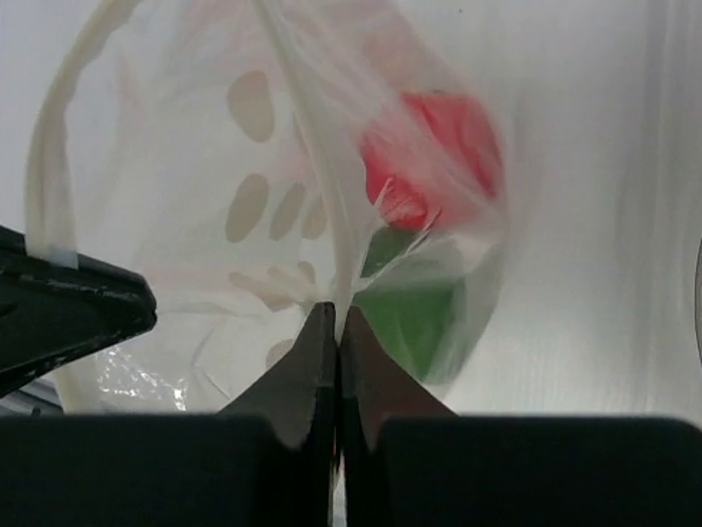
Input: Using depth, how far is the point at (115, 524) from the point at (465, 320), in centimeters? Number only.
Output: 39.2
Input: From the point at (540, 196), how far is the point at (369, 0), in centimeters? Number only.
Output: 20.2
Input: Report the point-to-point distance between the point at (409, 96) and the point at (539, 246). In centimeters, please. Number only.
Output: 14.0
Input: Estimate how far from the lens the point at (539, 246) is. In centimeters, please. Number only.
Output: 38.4
